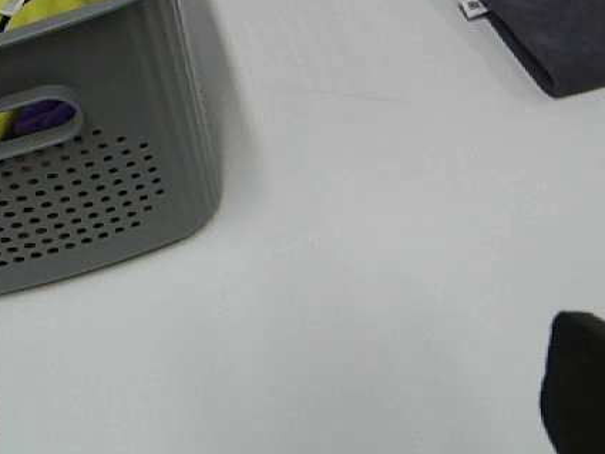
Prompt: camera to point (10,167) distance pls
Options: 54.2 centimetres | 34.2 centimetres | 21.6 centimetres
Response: 34.2 centimetres

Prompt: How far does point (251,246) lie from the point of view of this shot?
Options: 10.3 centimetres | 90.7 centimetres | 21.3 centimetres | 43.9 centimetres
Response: 43.9 centimetres

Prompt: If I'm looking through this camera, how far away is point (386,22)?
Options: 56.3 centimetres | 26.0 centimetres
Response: 56.3 centimetres

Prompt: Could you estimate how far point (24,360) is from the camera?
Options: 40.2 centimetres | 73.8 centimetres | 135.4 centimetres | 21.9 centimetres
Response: 40.2 centimetres

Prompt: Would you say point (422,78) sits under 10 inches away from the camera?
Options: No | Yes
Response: No

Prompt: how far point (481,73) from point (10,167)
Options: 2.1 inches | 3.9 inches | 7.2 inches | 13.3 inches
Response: 13.3 inches

